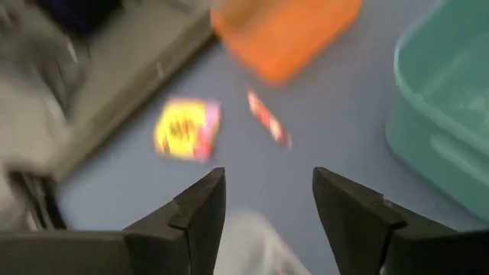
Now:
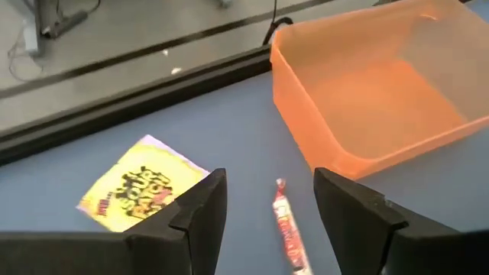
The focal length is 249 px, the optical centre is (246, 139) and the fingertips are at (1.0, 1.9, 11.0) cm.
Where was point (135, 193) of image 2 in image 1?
[180, 129]
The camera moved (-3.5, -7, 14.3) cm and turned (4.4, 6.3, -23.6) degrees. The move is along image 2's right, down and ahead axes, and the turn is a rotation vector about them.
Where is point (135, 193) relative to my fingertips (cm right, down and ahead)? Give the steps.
Same point in image 1: (180, 129)
Lens distortion: small
Without the rotation = (180, 129) rotated by (-4.4, -6.3, 23.6) degrees = (157, 116)
Disparity in y = 116 - 193 = -77 px
Pixels from centre = 116 - 139 = -23 px
Depth = (focal length · move down - pixels from centre · move ahead) / disparity = (249 · (-7) - (-23) · 14.3) / (-77) = (-1743 - (-328.9)) / (-77) = -1414.1 / (-77) = 18.4 cm
Right of the camera = (x - centre x) · depth / focal length = (135 - 246) · 18.4 / 249 = -8.2 cm
Down from the camera = (y - centre y) · depth / focal length = (193 - 139) · 18.4 / 249 = 4.0 cm
Offset = (right, down, depth) - fingertips = (-8.2, 4.0, 18.4) - (1.0, 1.9, 11.0) = (-9.2, 2.1, 7.4) cm
If I closed now, would that point be between the fingertips? no
